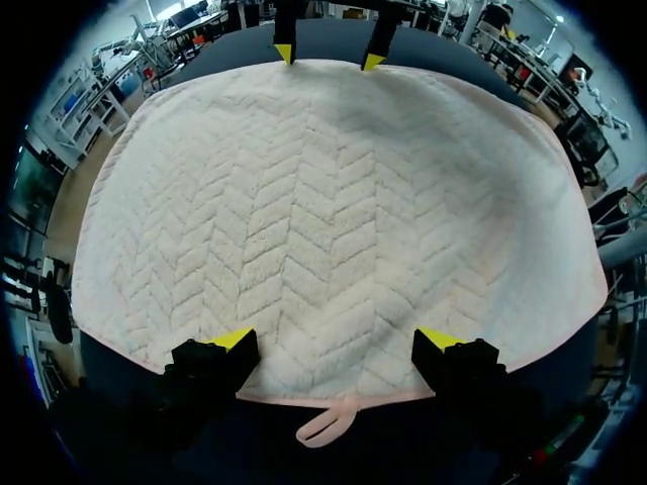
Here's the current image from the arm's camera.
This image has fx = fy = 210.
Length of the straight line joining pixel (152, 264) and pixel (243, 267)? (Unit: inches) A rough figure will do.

About 3 in, straight-line.

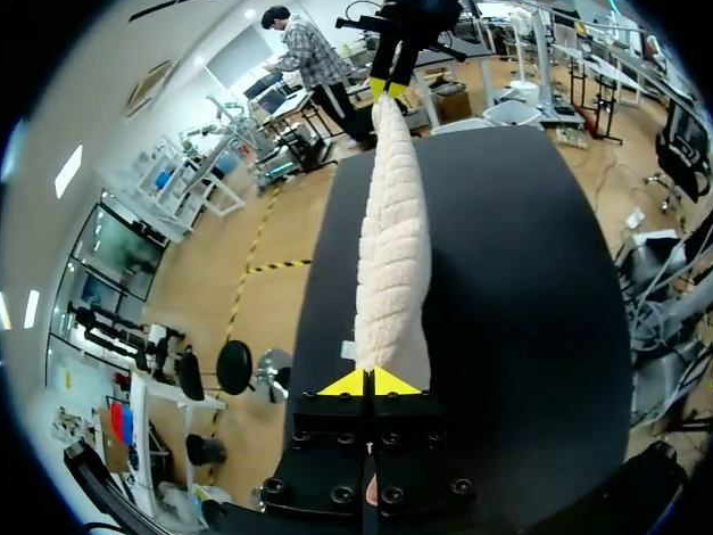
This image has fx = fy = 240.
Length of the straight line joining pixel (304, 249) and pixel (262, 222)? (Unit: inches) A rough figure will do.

About 30 in, straight-line.

